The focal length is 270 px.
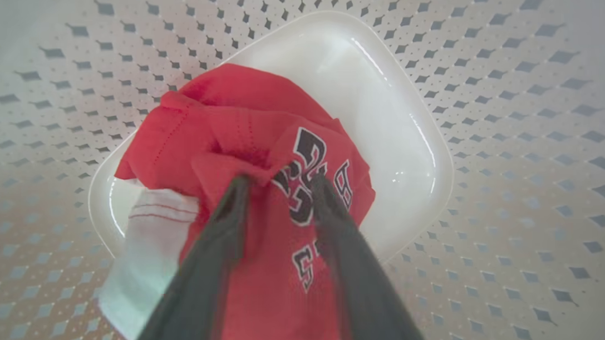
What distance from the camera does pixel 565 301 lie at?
0.428ft

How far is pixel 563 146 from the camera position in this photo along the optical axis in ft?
0.474

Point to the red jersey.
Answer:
(249, 118)

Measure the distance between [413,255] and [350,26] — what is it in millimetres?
174

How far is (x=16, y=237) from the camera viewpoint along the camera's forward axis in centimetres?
12.6

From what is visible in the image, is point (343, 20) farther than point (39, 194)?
Yes

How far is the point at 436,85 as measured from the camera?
0.199 meters

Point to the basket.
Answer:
(488, 85)

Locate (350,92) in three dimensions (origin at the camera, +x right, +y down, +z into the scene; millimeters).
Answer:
(37, -60, 213)

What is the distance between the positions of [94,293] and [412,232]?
0.225m

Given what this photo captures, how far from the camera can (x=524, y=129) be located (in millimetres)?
161

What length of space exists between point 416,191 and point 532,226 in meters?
0.079

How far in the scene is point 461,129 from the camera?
0.202 metres

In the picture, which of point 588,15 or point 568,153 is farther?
point 568,153

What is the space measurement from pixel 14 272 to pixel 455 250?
0.254m

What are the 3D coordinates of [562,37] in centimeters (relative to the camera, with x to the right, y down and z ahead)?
(11.3, -5.8, 11.9)

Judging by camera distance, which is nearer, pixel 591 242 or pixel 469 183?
pixel 591 242

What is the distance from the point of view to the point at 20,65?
91 mm

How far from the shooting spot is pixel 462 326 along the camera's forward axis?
0.153 m
